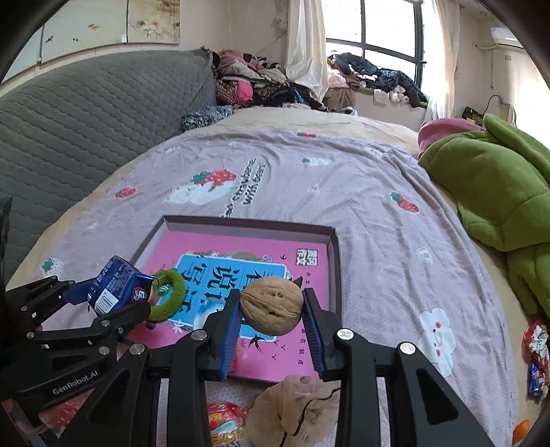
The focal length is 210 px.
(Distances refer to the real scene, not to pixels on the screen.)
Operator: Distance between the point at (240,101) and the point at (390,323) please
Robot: 1663 millimeters
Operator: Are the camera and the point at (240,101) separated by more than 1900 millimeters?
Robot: no
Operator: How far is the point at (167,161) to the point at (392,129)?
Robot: 1186 millimeters
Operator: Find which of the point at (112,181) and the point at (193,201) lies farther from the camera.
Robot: the point at (112,181)
